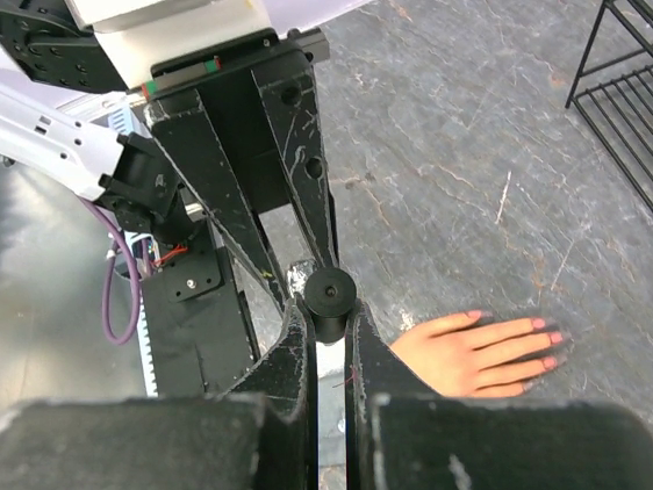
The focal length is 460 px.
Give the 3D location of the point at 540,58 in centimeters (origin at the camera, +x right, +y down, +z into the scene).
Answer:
(26.7, -23.2, 55.4)

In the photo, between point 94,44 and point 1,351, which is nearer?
point 94,44

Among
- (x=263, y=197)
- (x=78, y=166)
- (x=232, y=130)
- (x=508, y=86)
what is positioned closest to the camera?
(x=232, y=130)

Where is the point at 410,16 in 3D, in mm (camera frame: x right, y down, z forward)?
(119, -322, 636)

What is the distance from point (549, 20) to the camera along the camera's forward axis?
1.885 ft

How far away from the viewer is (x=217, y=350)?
19.88 inches

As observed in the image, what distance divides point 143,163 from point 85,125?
0.06m

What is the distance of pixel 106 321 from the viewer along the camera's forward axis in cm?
52.9

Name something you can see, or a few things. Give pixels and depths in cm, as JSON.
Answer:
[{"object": "black brush cap", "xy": [327, 287], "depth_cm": 12.5}, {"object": "nails", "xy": [553, 338], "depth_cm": 40.7}]

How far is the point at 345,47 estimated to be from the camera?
642 mm

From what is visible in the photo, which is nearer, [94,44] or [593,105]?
[94,44]

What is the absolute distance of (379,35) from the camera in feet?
2.09

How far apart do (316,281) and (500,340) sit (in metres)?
0.34

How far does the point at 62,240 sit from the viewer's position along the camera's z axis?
0.63 m

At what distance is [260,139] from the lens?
20.2 cm

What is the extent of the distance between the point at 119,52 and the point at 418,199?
401mm

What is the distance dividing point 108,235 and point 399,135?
15.55 inches

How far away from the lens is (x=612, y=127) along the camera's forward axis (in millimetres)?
491
